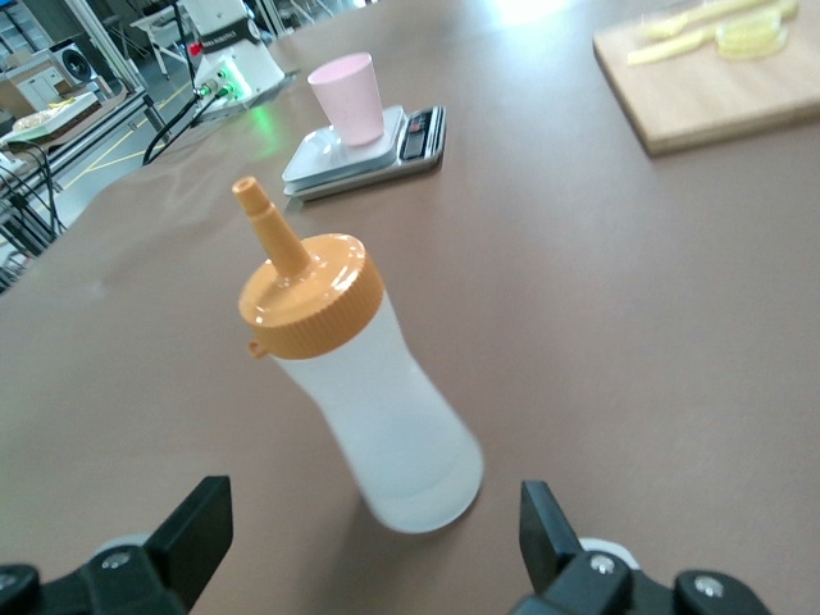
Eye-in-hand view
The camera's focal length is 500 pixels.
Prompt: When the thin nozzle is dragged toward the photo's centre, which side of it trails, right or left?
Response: left

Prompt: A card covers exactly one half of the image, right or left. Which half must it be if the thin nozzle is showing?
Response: right

